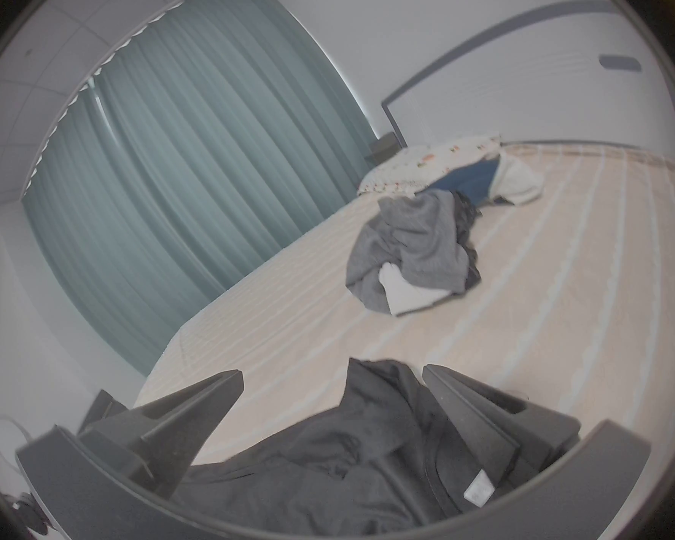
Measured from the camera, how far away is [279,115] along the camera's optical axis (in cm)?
114.0

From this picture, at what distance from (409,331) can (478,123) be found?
0.92m

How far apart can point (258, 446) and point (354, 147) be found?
173.6cm

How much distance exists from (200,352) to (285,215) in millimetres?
1071

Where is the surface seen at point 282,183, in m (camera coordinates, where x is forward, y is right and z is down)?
(1.314, -0.392, -0.622)

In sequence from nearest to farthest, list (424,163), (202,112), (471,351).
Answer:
(471,351) → (424,163) → (202,112)

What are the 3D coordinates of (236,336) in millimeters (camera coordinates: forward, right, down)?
(548, -310, 205)

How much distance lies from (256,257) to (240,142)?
2.791 ft

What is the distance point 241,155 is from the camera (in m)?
1.17

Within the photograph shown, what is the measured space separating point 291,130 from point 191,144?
72.3 centimetres

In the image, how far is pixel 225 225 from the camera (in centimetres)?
130.1

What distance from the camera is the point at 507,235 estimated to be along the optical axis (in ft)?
0.97

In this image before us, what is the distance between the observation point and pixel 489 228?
1.110 feet

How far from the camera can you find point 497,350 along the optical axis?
0.18 meters

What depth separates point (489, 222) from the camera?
1.153 feet

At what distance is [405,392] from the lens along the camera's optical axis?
7.07 inches

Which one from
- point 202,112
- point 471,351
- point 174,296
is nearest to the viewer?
point 471,351

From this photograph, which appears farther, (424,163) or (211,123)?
(211,123)

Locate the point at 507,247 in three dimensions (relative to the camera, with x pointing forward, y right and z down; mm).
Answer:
(277, 291, -39)

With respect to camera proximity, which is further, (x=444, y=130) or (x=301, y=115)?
(x=301, y=115)

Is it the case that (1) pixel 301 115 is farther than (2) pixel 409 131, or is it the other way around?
(1) pixel 301 115

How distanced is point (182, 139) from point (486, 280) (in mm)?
1781

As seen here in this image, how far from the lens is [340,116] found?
1.29 m
